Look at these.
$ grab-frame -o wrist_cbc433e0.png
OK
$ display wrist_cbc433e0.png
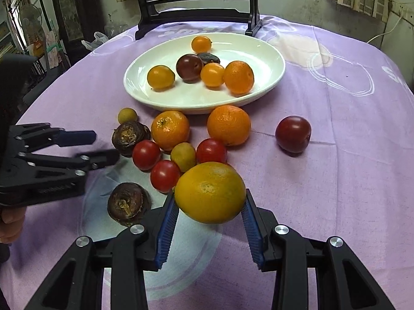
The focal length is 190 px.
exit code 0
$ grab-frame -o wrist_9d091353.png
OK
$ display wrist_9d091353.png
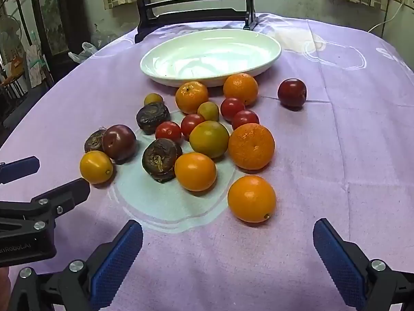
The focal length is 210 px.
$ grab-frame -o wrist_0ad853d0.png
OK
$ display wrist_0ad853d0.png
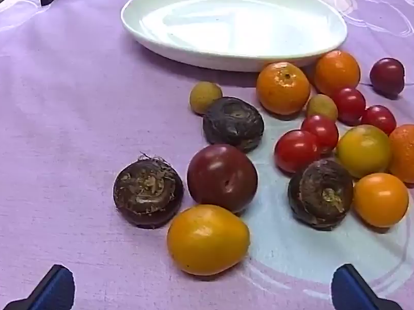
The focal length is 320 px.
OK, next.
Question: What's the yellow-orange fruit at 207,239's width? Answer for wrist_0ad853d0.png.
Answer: 39 millimetres, roughly.

